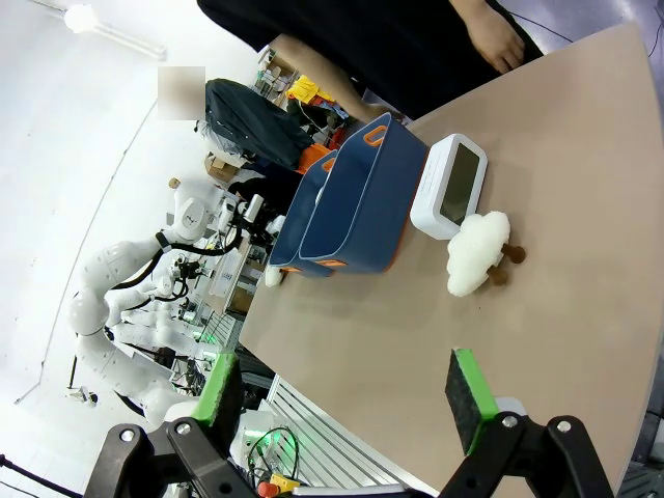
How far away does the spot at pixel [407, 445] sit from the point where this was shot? approx. 40.6 cm
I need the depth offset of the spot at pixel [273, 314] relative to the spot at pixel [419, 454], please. approx. 64.2 cm
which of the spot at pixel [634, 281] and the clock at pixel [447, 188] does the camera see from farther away the clock at pixel [447, 188]
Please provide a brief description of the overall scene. The photo shows a beige tabletop holding dark blue bins with orange accents, a white device with a dark screen, and a fluffy white plush object with brown feet. A person in dark clothing stands beside the table, and the gripper's fingers are visible at the edge of the view. White robotic arms, another person and assorted equipment can be seen in the background.
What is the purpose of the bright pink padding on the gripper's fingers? The padding on the gripper's fingers is green rather than pink, and its purpose cannot be determined from the photo alone.
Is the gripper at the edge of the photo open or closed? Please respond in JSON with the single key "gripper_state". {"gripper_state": "open"}
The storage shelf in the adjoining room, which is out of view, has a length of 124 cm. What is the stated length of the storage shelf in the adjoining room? 124 cm
